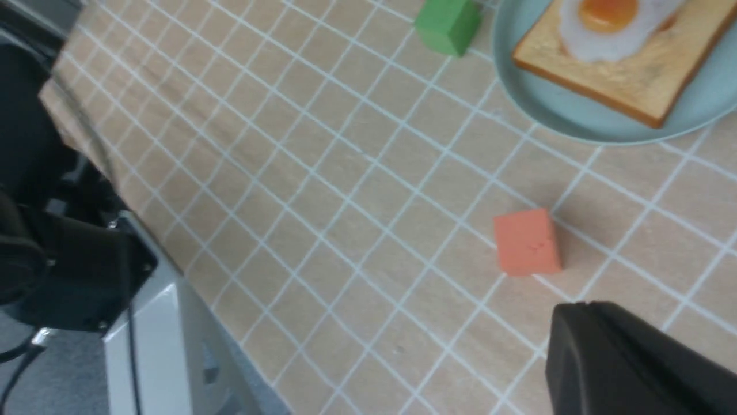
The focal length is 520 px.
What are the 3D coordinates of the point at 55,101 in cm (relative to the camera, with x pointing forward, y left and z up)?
(66.8, 41.3, 14.7)

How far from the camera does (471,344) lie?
36.5cm

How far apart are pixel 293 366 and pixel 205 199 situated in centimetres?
19.2

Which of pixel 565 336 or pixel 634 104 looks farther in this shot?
pixel 634 104

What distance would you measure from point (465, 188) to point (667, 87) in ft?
0.480

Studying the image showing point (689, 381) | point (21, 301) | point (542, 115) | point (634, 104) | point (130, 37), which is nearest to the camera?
point (689, 381)

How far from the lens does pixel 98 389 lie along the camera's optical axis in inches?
60.11

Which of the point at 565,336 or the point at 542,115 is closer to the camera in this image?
the point at 565,336

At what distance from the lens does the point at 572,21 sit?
1.220ft

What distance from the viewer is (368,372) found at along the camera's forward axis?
0.393 metres

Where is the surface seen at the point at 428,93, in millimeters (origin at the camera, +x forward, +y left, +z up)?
(433, -40, 102)

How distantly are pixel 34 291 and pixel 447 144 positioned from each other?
14.32 inches

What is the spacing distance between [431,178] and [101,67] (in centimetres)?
47.0

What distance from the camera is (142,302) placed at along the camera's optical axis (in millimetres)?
519

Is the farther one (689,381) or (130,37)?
(130,37)

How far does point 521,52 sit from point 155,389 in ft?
1.446

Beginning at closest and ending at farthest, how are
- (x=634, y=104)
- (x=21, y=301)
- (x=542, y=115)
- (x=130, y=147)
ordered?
(x=634, y=104)
(x=542, y=115)
(x=21, y=301)
(x=130, y=147)

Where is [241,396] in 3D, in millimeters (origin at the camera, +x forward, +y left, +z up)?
(595, 157, -204)

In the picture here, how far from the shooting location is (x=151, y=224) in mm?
532

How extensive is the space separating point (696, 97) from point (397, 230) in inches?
8.75

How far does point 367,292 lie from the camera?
0.409 meters

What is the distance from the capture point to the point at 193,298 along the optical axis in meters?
0.518

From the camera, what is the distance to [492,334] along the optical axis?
1.185 ft
